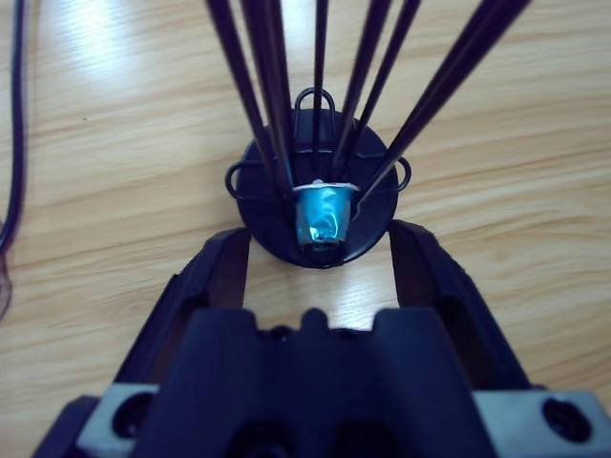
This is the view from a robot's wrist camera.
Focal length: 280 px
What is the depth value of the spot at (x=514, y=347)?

19.2 centimetres

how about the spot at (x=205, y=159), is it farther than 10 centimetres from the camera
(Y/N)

Y

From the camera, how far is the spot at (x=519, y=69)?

21.4 centimetres

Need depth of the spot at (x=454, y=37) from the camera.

21.5 centimetres

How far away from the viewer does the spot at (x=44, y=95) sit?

19.9 centimetres

